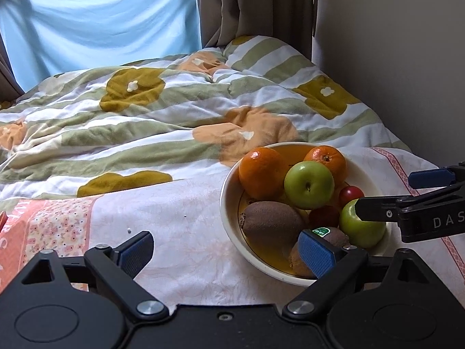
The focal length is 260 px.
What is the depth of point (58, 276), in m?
0.07
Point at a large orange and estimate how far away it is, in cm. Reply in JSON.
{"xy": [329, 155], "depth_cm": 29.1}
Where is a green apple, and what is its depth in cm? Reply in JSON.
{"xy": [308, 181], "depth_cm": 24.7}
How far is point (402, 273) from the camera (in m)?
0.08
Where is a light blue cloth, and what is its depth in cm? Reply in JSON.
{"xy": [131, 10], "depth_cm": 110.0}
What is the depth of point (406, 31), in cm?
64.3
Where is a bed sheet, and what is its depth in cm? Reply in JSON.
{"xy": [181, 117], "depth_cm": 74.9}
